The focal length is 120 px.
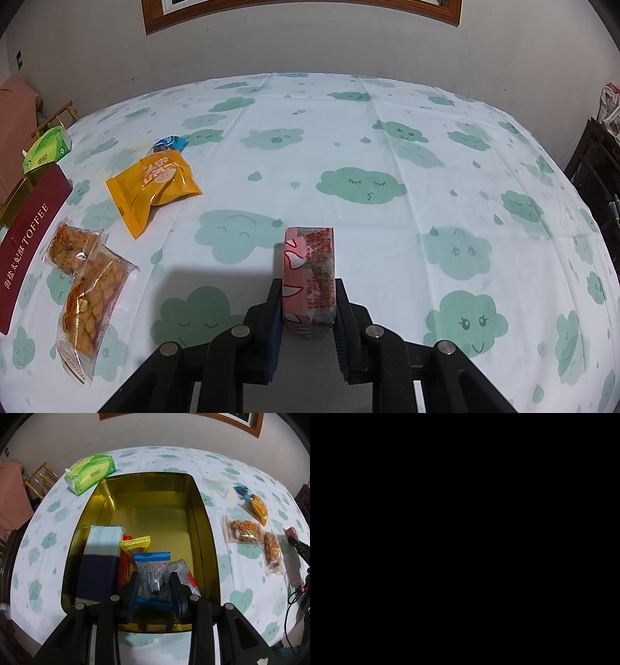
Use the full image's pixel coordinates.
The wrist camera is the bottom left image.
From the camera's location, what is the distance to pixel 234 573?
153mm

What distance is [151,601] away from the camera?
10.6 cm

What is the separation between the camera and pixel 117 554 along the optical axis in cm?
14.7

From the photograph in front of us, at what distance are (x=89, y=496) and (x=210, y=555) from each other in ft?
0.939

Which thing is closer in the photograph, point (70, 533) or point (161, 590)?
point (161, 590)

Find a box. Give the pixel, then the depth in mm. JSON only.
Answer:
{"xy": [100, 560], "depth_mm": 139}

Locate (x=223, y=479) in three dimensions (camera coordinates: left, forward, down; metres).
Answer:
(-0.203, 0.267, -0.191)

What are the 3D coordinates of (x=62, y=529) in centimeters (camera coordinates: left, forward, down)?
(20.4, 20.5, -3.2)

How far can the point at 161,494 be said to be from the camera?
0.227 m

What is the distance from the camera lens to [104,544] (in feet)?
0.492

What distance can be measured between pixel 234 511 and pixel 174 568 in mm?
196

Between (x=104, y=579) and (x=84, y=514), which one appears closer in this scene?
(x=104, y=579)

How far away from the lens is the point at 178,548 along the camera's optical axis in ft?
0.579

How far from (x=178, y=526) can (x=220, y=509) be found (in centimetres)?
10.6

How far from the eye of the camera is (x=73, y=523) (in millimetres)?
210

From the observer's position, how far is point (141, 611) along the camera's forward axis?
13.5 cm

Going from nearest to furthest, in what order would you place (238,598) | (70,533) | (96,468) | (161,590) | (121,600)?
(121,600) → (161,590) → (238,598) → (70,533) → (96,468)

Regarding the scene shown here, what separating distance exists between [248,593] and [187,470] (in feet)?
1.085
